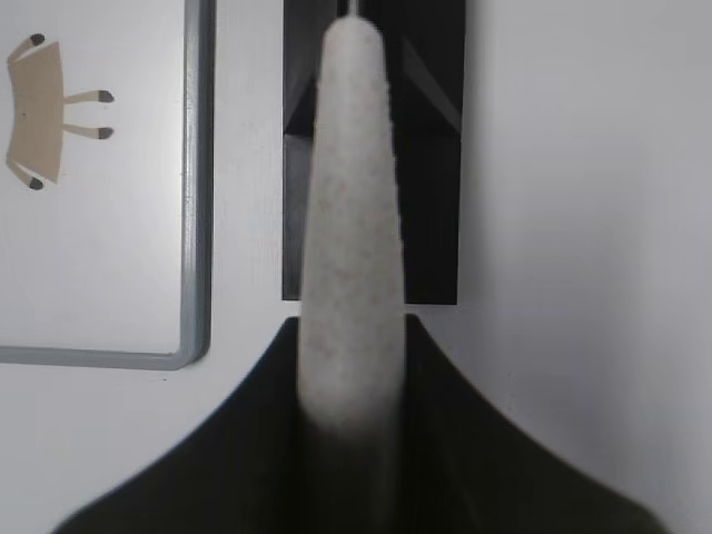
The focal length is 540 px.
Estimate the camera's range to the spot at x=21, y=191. Roughly 24.3 centimetres from the viewpoint.
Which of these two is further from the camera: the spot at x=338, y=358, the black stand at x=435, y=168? The black stand at x=435, y=168 is farther.
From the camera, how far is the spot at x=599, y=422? I'd say 24.6 centimetres.
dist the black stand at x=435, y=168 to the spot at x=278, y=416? About 17.3 centimetres.
